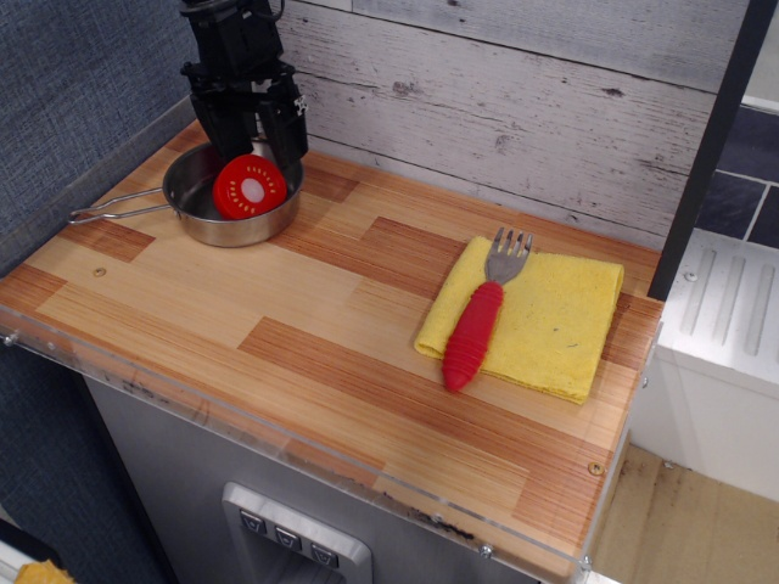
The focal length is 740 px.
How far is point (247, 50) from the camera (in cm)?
47.1
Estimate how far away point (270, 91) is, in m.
0.47
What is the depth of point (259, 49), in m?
0.48
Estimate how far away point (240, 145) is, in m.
0.54
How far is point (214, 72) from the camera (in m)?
0.48
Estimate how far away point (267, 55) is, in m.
0.48
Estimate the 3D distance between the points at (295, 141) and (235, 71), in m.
0.06
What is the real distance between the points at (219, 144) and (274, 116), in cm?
7.1
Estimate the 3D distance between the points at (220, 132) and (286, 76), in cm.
8.8
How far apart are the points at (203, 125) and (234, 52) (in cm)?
7.0
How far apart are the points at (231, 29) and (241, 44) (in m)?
0.01
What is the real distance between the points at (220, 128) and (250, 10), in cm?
8.7
